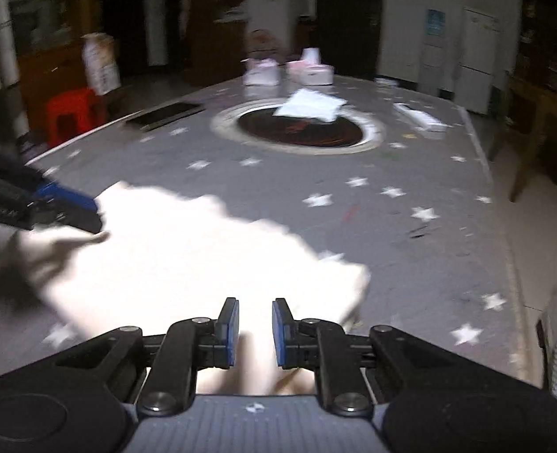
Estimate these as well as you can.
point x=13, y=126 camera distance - 1390 mm
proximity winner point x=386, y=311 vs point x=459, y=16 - Point x=386, y=311
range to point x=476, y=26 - 3047 mm
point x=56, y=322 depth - 200 mm
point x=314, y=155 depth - 458 mm
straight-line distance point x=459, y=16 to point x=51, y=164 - 4966 mm
